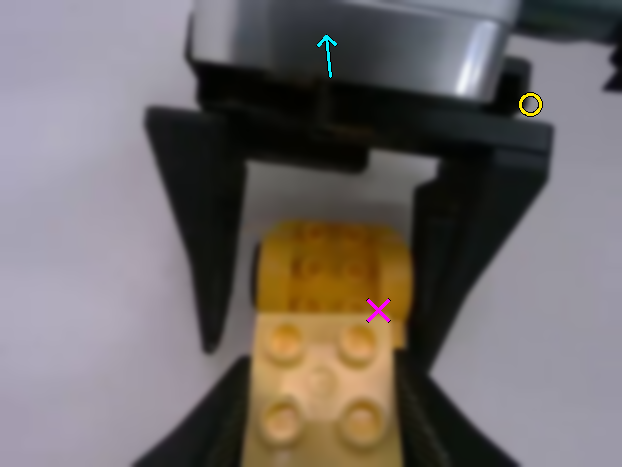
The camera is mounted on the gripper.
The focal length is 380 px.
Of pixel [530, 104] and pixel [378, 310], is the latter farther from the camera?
No
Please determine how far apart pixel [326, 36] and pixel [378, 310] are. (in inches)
3.1 in
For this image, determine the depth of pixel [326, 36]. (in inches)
3.0 in
